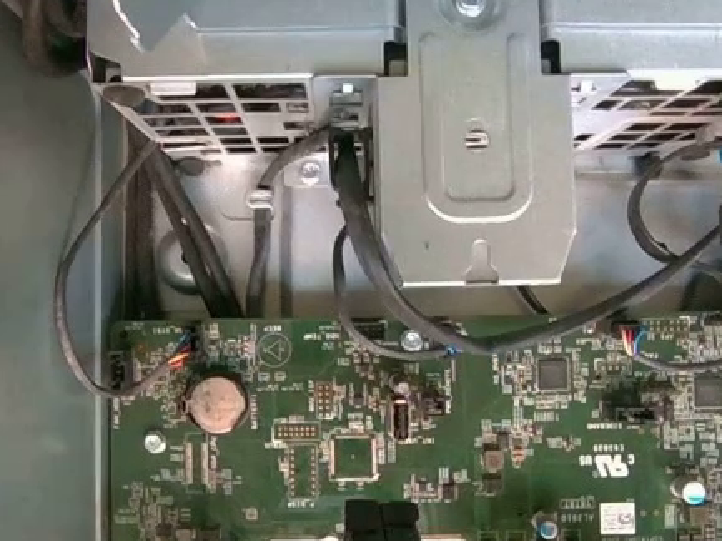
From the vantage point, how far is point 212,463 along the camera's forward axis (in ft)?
0.781

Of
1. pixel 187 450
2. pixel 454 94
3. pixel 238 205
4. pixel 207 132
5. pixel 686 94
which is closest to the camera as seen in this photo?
pixel 454 94

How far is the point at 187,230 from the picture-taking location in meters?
0.249

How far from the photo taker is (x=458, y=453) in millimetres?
242

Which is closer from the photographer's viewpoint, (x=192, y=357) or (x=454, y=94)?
(x=454, y=94)

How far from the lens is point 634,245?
0.856ft

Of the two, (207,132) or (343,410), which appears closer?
(207,132)

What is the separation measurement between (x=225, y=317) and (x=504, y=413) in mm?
110

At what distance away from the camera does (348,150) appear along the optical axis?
184 mm

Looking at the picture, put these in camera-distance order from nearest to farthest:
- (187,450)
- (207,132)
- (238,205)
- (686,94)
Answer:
(686,94) → (207,132) → (187,450) → (238,205)

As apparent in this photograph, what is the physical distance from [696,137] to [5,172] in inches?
8.84

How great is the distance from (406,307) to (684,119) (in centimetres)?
11.3

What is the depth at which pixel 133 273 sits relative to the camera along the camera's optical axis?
0.253m

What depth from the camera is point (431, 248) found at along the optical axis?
16.3cm

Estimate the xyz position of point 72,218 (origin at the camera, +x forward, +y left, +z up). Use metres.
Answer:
(0.211, 0.094, 0.017)

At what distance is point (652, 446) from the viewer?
0.803 ft

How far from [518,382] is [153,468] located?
0.137 meters

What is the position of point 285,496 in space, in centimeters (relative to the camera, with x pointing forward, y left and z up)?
(23.9, 2.8, -8.2)

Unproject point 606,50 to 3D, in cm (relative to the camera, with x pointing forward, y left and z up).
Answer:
(16.9, -6.2, 5.6)

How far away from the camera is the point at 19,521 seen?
0.571 feet

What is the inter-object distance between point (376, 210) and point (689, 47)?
90 millimetres

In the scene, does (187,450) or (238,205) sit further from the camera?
(238,205)

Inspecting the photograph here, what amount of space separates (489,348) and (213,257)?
0.107 metres
